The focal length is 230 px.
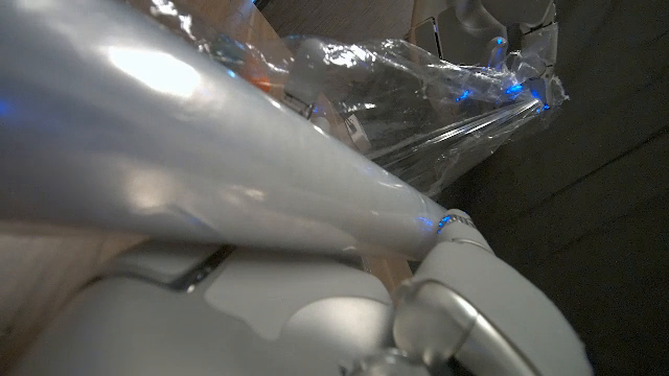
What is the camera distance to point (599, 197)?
458mm

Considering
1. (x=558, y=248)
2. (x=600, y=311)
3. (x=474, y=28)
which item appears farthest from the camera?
(x=558, y=248)

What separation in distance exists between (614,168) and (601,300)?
0.808 feet

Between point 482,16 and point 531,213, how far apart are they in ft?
1.485

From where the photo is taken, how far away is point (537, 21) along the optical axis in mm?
191

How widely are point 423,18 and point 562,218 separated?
488 mm

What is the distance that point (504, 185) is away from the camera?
0.573m

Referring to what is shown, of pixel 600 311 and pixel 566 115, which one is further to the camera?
pixel 566 115

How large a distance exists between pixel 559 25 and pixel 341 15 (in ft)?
4.773

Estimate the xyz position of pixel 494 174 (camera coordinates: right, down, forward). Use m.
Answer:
(0.401, -0.051, 0.596)

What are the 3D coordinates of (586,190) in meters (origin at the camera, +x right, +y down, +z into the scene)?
(0.507, -0.011, 0.474)

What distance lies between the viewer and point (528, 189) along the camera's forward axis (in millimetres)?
537

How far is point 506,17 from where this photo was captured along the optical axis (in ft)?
0.671

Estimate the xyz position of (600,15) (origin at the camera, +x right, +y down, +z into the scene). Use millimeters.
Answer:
(679, -434, 603)

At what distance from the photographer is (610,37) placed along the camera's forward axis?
56.8 centimetres

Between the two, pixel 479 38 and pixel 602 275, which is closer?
pixel 479 38

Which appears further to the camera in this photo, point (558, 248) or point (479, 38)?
point (558, 248)

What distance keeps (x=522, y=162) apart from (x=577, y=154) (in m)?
0.096

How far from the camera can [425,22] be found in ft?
0.809

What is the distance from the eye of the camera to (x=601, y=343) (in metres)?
0.380

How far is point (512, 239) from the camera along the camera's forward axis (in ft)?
1.686

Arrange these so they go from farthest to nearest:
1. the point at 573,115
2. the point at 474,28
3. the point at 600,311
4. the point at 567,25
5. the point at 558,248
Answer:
the point at 567,25 > the point at 573,115 > the point at 558,248 > the point at 600,311 > the point at 474,28

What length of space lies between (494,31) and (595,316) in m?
0.475
